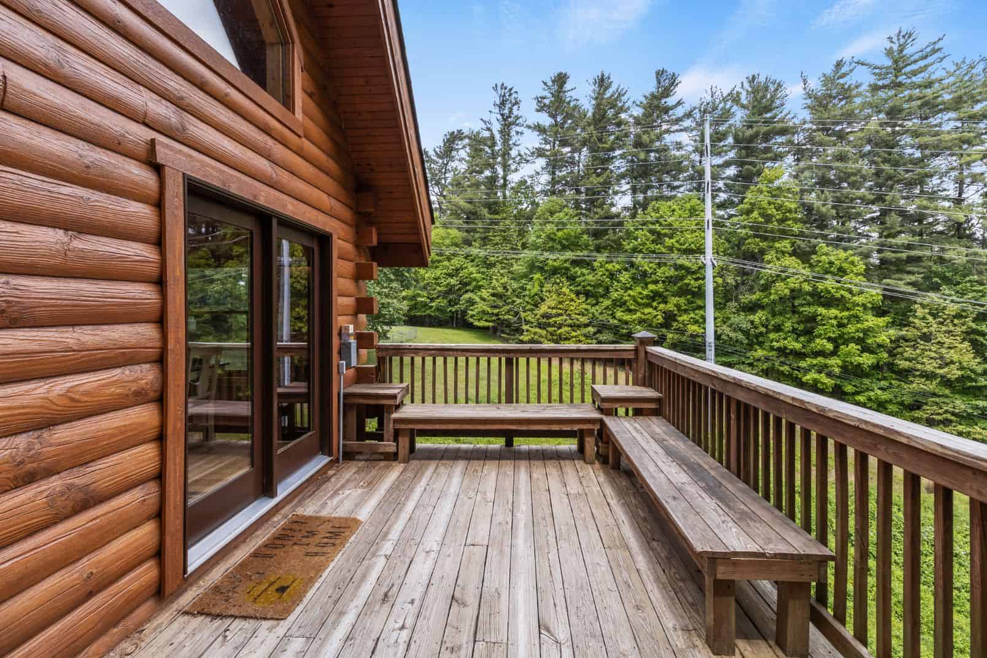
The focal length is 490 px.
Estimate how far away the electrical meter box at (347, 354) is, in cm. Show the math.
Opposite edges: (347, 339), (350, 368)
Physical span: about 23.8 cm
Apparent span = sqrt((350 - 347)^2 + (368 - 339)^2) = 29 px
Depth = focal length * physical span / apparent span = 490 * 23.8 / 29 = 402.1 cm
